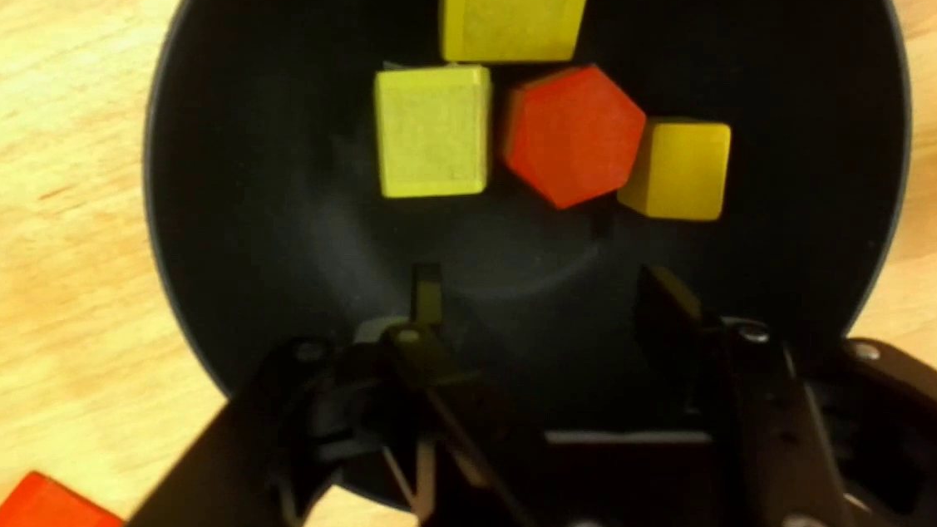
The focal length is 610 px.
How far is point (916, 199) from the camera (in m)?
0.211
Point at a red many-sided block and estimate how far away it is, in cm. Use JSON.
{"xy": [574, 139], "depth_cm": 16.9}
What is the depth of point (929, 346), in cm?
23.0
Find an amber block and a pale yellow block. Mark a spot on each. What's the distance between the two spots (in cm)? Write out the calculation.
Amber block: at (687, 171), depth ~ 17.2 cm
Pale yellow block: at (433, 135), depth ~ 16.7 cm
Offset across the image ~ 7.2 cm
Depth offset = 17.2 - 16.7 = 0.5 cm
Total distance = sqrt(offset across the image**2 + depth offset**2) = sqrt(7.2**2 + 0.5**2) = 7.2 cm
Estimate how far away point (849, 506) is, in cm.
7.5
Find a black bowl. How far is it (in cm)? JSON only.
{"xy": [238, 156], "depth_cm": 16.5}
